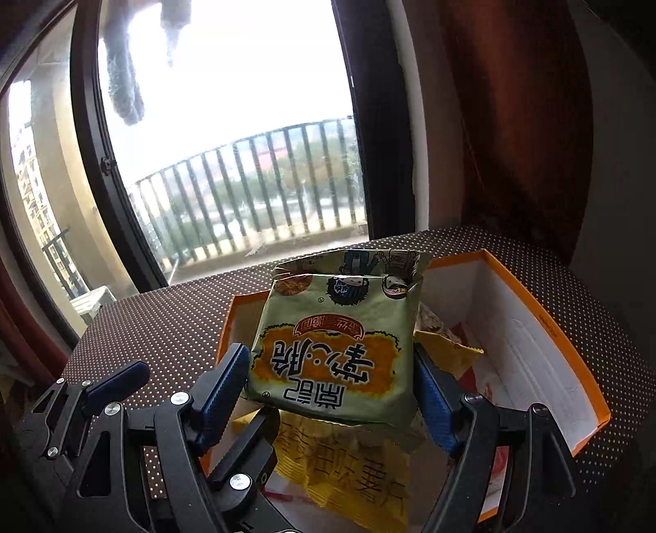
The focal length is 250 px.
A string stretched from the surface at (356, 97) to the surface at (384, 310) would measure 583 mm.
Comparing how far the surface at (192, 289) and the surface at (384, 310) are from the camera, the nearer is the surface at (384, 310).
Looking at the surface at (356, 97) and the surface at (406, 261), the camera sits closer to the surface at (406, 261).
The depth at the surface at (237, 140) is 543 mm.
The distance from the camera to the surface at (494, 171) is 377 mm.
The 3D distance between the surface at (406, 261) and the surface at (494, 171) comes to 441 mm.
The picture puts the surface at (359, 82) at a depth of 448 mm.
